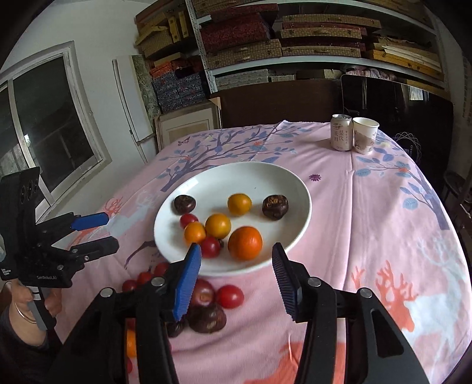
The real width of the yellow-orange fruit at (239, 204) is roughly 3.9cm.
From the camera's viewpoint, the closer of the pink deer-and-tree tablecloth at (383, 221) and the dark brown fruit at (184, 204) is the pink deer-and-tree tablecloth.
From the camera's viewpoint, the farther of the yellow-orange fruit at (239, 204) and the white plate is the white plate.
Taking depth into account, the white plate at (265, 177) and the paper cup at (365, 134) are 28.3cm apart.
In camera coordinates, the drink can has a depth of 38.0cm.
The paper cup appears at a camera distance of 34.3cm.
